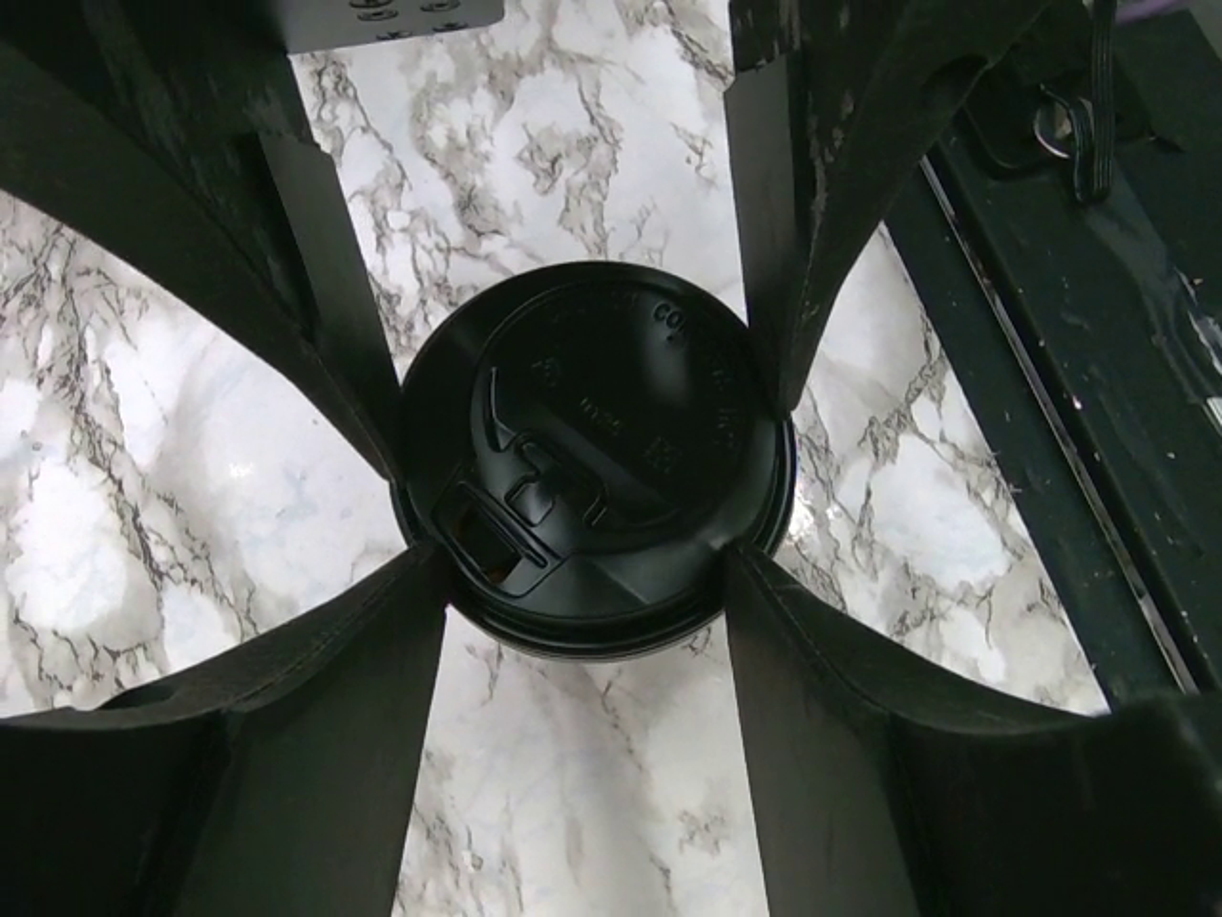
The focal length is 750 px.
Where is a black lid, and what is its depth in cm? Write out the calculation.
Position in the image: (596, 438)
Endpoints: (506, 281), (673, 641)
Size in pixels = sqrt((673 - 506)^2 + (641 - 281)^2) = 397 px
Actual size: about 8.5 cm
Distance = focal length * actual size / size in pixels = 750 * 8.5 / 397 = 16.1 cm
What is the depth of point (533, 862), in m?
0.239
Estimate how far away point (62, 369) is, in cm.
29.2
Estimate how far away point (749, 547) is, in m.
0.141
